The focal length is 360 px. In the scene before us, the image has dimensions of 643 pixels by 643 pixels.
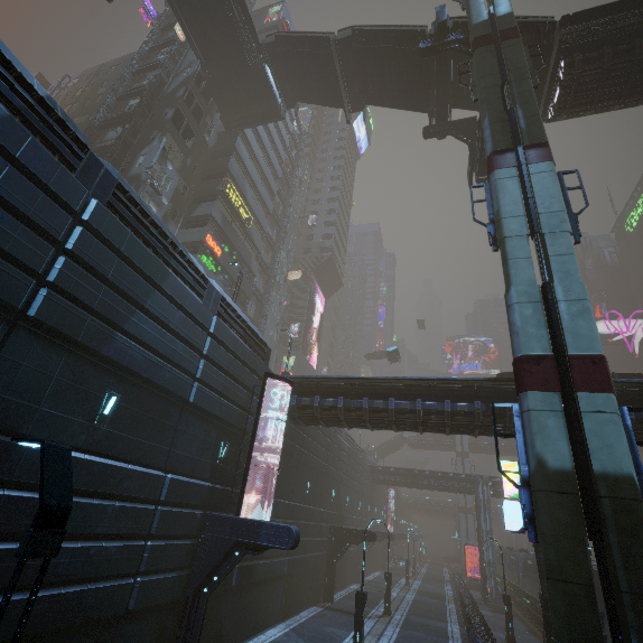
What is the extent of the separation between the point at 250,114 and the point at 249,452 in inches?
1227

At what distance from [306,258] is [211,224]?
32.2m

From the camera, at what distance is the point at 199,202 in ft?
108

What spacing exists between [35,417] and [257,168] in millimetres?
37726

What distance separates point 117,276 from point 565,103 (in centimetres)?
2517

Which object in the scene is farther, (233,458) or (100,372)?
(233,458)

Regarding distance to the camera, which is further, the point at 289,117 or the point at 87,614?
the point at 289,117

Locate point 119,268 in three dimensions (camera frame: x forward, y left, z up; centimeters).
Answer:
(985, 563, 147)

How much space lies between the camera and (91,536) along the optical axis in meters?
8.67

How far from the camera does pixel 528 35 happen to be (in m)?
20.7

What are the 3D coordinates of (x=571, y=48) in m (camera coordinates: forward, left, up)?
(20.06, -13.35, 14.54)

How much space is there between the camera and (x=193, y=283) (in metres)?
13.6

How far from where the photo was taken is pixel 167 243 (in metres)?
12.5

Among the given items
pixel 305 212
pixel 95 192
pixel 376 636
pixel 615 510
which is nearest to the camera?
pixel 615 510

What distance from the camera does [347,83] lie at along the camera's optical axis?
2927 centimetres

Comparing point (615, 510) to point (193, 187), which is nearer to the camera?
point (615, 510)

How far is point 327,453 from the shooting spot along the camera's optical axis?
91.4 ft

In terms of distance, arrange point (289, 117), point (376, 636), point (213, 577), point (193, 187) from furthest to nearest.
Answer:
point (289, 117) → point (193, 187) → point (376, 636) → point (213, 577)

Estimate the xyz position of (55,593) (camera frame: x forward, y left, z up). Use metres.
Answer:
(7.70, 6.00, -6.12)

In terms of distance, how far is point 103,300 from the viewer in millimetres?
9309

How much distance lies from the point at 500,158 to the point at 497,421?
1139cm

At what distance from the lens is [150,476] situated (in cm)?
1053

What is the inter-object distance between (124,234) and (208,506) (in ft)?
33.0
